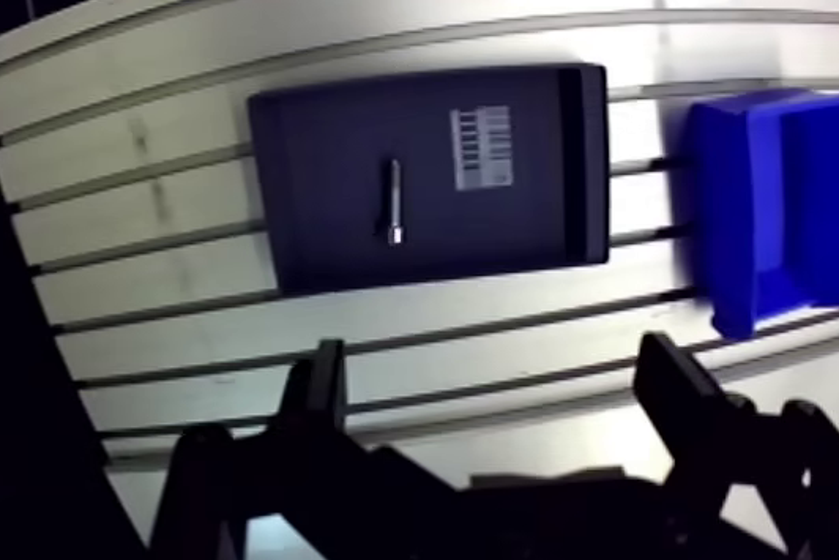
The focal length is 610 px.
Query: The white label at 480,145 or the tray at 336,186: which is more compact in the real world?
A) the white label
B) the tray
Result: A) the white label
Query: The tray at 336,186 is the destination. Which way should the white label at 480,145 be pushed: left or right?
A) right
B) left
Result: B) left
